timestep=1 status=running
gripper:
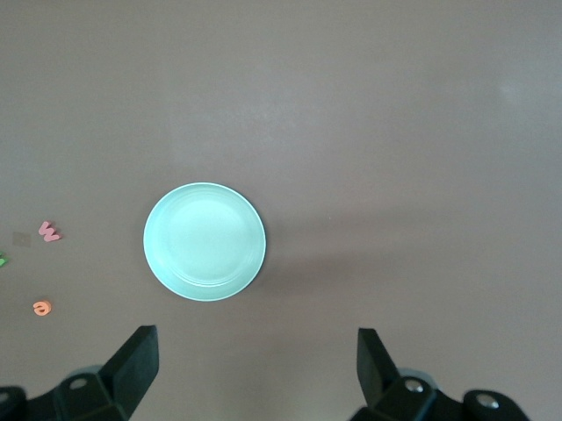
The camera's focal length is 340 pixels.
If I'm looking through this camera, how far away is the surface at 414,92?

Around 0.543m.

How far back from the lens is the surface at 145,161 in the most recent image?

The camera is 0.560m from the surface at 145,161 in the most recent image.

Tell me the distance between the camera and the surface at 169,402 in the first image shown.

The camera is 0.614m from the surface at 169,402 in the first image shown.

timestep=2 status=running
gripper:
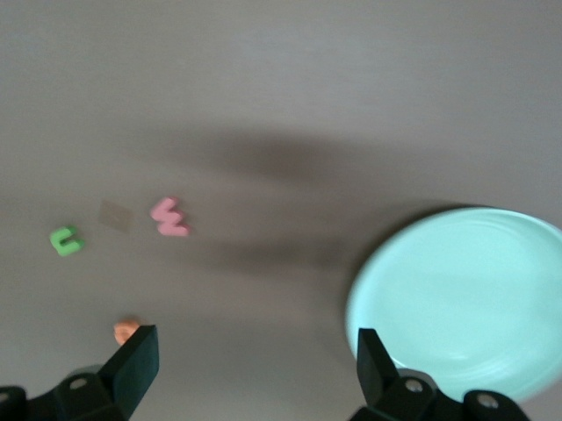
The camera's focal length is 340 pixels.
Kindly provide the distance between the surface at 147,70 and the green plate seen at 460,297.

I get 0.327m.

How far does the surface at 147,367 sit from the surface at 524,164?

Around 0.297m.

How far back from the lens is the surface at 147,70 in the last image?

0.268m from the camera.

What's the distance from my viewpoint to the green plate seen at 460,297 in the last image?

0.300m or so.

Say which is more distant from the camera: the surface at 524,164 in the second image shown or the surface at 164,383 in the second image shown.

The surface at 164,383 in the second image shown is the more distant one.

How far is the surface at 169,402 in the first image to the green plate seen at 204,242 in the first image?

approx 0.307m

